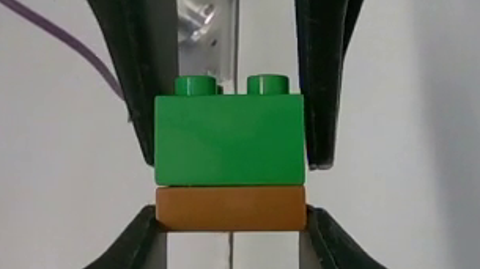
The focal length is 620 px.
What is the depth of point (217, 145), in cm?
13.1
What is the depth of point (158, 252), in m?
0.123
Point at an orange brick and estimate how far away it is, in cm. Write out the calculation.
Pixel: (233, 206)
Endpoints: (156, 209), (306, 209)
Span in pixels = 306 − 156 = 150 px
Physical span ≈ 3.2 cm
Depth = focal length × physical span / span in pixels = 620 × 3.2 / 150 = 13.2 cm
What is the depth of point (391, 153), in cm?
39.0
